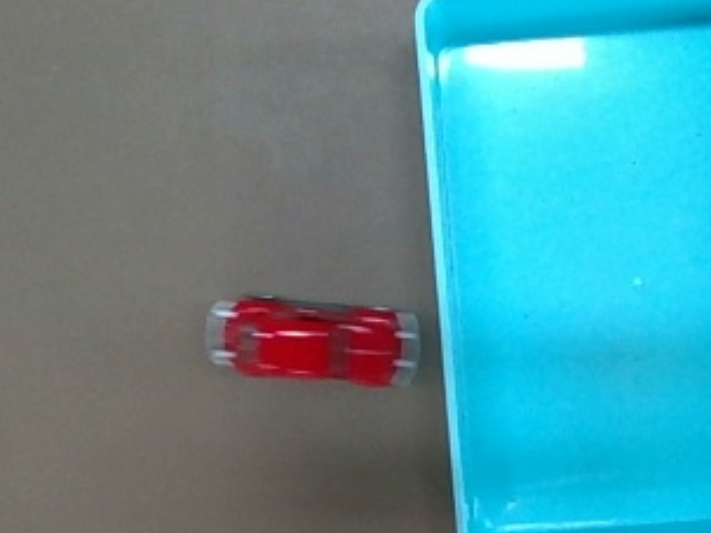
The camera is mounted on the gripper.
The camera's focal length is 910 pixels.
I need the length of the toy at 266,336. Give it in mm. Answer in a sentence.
I'd say 121 millimeters.
